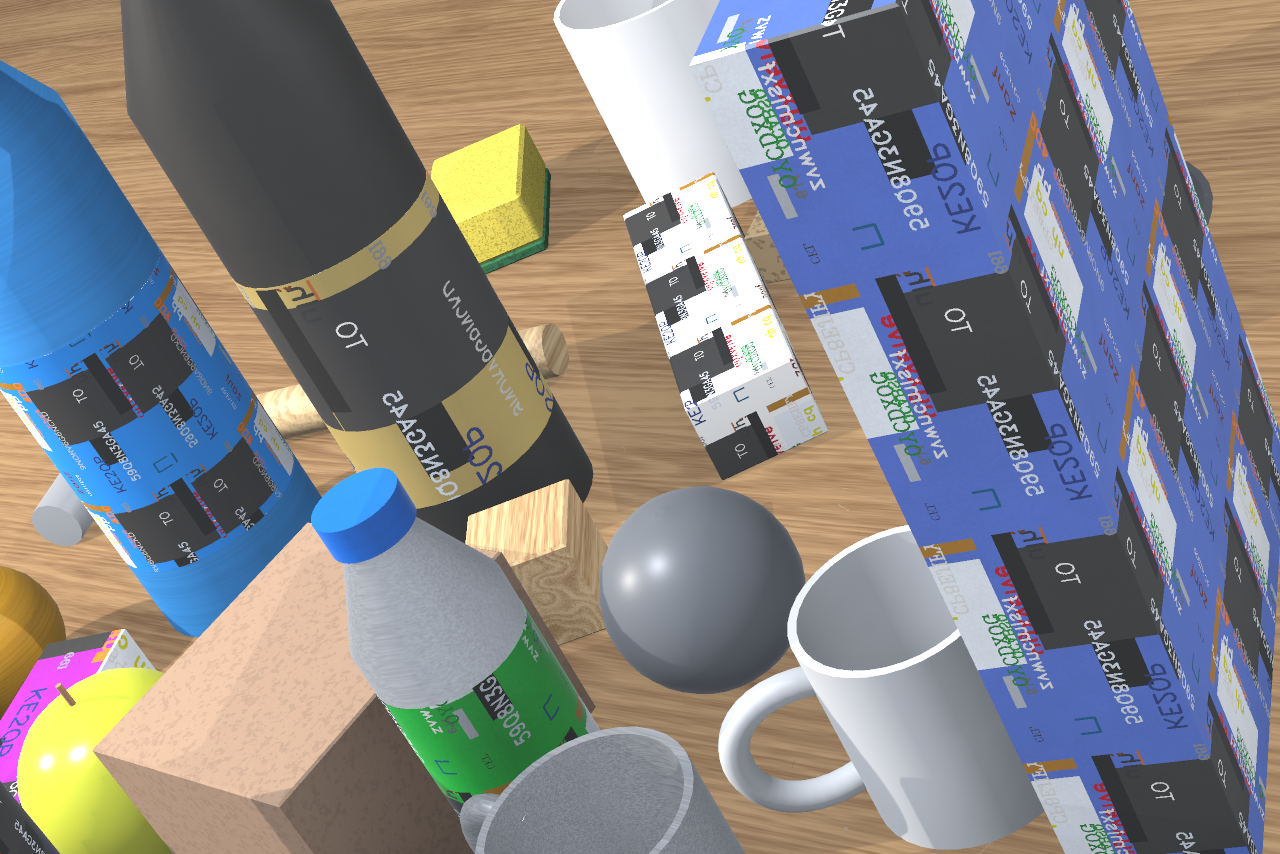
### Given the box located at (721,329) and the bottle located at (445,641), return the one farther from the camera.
the box

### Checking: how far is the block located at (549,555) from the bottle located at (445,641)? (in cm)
around 15.1 centimetres

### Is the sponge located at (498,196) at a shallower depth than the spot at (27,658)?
no

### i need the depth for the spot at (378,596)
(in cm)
around 67.8 centimetres

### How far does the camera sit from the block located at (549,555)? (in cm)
around 82.7 centimetres

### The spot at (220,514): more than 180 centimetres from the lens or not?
no

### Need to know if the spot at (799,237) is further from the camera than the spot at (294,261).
no

